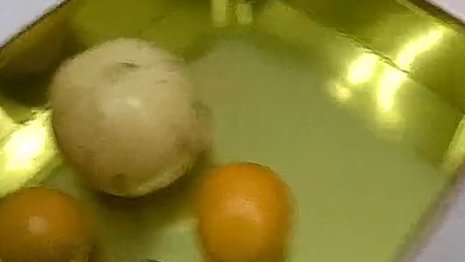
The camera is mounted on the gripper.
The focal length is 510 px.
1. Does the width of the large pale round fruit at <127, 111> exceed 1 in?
yes
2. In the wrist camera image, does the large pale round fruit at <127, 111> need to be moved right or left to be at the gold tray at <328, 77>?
right
